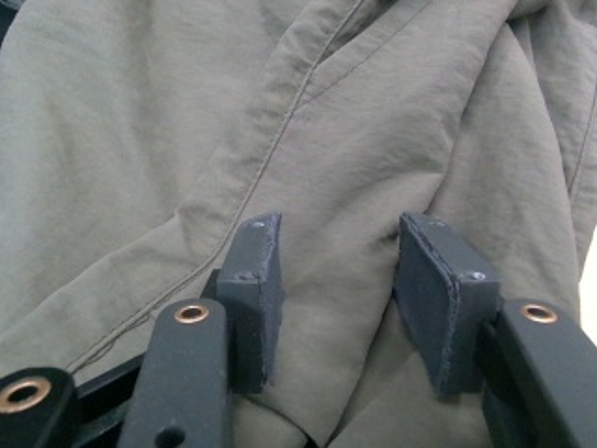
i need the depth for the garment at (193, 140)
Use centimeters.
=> 14.2 centimetres.
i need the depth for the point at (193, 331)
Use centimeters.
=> 6.4 centimetres.
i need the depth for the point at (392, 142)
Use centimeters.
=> 11.3 centimetres.
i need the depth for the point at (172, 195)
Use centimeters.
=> 13.1 centimetres.
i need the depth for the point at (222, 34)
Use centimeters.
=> 16.8 centimetres.
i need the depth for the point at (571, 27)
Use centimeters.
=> 14.5 centimetres.
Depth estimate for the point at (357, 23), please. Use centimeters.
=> 13.7 centimetres.
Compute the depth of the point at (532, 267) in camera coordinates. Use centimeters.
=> 9.6 centimetres.
